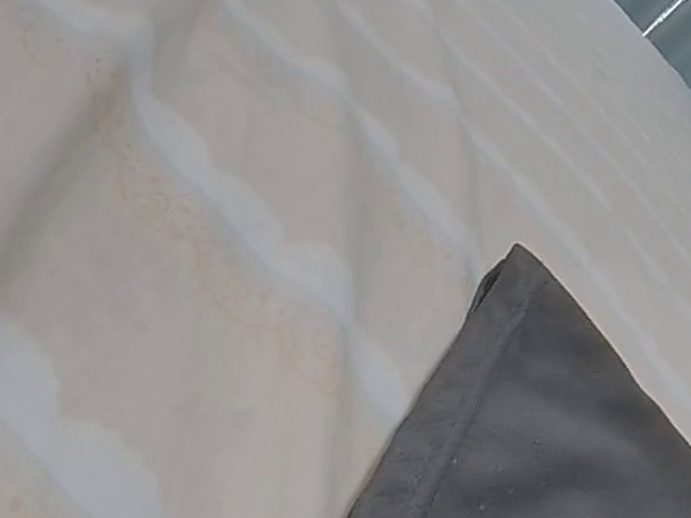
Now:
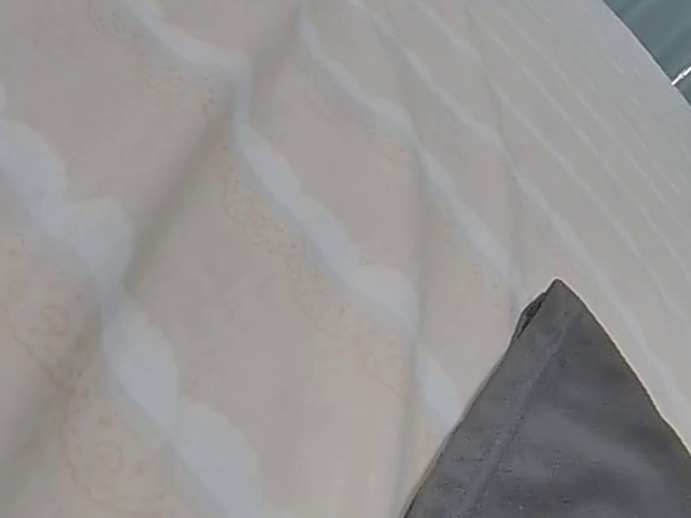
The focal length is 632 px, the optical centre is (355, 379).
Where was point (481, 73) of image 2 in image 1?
[432, 26]
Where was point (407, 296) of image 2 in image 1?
[341, 275]
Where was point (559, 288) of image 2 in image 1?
[520, 253]
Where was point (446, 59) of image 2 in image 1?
[391, 12]
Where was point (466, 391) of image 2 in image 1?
[414, 378]
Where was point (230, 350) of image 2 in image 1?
[123, 355]
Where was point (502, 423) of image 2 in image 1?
[456, 412]
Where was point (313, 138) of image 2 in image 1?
[231, 104]
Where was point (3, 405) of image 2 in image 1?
out of view
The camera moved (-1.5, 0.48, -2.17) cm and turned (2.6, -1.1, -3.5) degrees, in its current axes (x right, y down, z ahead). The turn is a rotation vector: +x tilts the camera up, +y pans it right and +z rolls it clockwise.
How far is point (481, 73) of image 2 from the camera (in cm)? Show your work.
Same point in image 1: (432, 26)
Lens distortion: too large to triangulate
Estimated depth: about 34.6 cm
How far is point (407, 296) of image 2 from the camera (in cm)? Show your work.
Same point in image 1: (341, 275)
Lens distortion: small
Without the rotation = (341, 275) rotated by (-2.6, 1.1, 3.5) degrees = (359, 304)
Shift in x = 359 - 407 = -48 px
Pixels from centre = 359 - 355 = 4 px
Depth = (focal length * move right - pixels from centre * move ahead) / shift = (632 * (-1.5) - 4 * (-2.17)) / (-48) = (-948 - (-8.68)) / (-48) = -939.32 / (-48) = 19.6 cm
